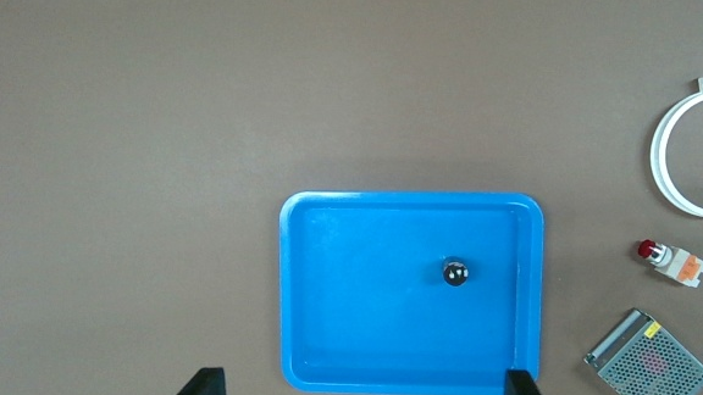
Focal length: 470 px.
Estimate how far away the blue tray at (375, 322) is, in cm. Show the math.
Actual size ≈ 33.3 cm
Edge pixels: (281, 295), (540, 295)
Size in the image = 540 - 281 = 259 px
Depth = focal length · actual size / size in the image = 470 · 33.3 / 259 = 60.4 cm
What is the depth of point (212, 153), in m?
0.629
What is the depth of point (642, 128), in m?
0.607
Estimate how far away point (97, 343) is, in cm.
65.3
